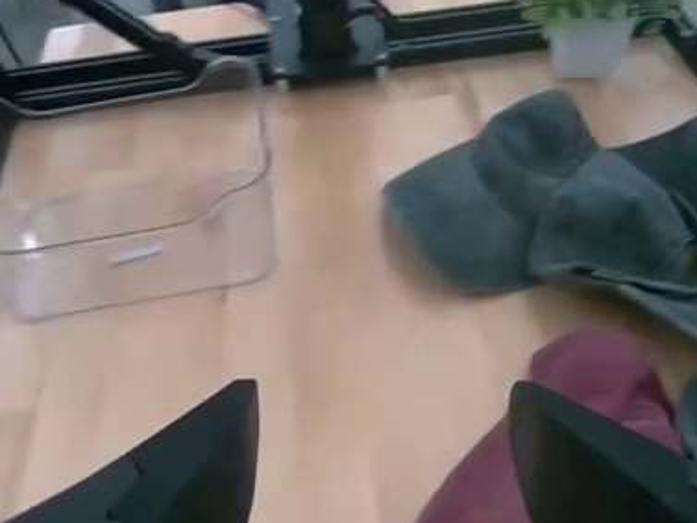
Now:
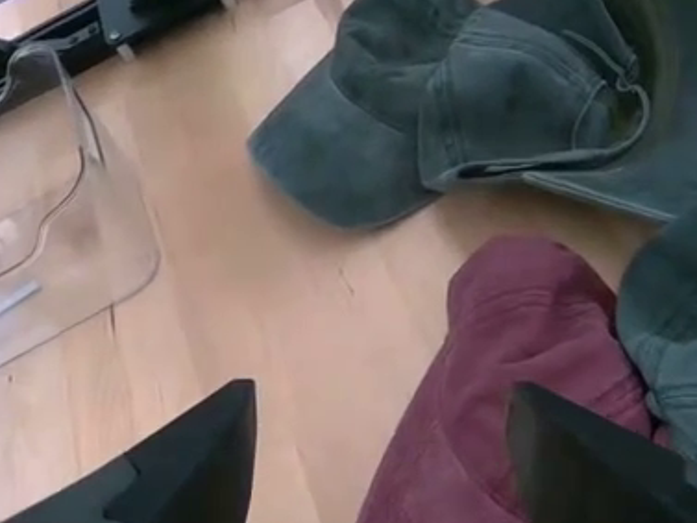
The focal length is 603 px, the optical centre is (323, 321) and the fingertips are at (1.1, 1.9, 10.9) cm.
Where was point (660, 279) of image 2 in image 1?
out of view
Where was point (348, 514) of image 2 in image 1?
[406, 519]
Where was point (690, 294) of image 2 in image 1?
out of view
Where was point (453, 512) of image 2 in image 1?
out of view
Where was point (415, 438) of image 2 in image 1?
[485, 471]
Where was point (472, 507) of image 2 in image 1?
out of view
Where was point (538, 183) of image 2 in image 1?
[630, 297]
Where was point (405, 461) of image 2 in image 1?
[472, 486]
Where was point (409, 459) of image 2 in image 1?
[477, 486]
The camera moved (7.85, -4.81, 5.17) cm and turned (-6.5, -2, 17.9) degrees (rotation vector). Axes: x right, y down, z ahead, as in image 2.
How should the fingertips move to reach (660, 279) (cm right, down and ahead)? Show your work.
In image 1: out of view, so can't triangulate
Depth ~ 30.0 cm
Right of the camera ~ 17.0 cm
Down from the camera ~ -2.1 cm
From the fingertips = (right, down, depth) - fingertips = (17.0, -2.1, 30.0) - (1.1, 1.9, 10.9) = (15.9, -4.0, 19.1) cm
Between the fingers? no
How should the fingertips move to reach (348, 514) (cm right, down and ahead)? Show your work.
In image 1: (406, 519)
Lens distortion: small
With the camera's turn undone = (406, 519) rotated by (6.5, 2, -17.9) degrees = (470, 411)
Parallax in x = 470 - 348 = 122 px
Pixels from centre = 470 - 323 = 147 px
Depth = (focal length * move right - pixels from centre * move ahead) / parallax = (603 * 7.85 - 147 * 5.17) / 122 = (4733.55 - 759.99) / 122 = 3973.56 / 122 = 32.6 cm
Right of the camera = (x - centre x) * depth / focal length = (348 - 323) * 32.6 / 603 = 1.4 cm
Down from the camera = (y - centre y) * depth / focal length = (514 - 321) * 32.6 / 603 = 10.4 cm
From the fingertips = (right, down, depth) - fingertips = (1.4, 10.4, 32.6) - (1.1, 1.9, 10.9) = (0.3, 8.5, 21.7) cm
Between the fingers? no
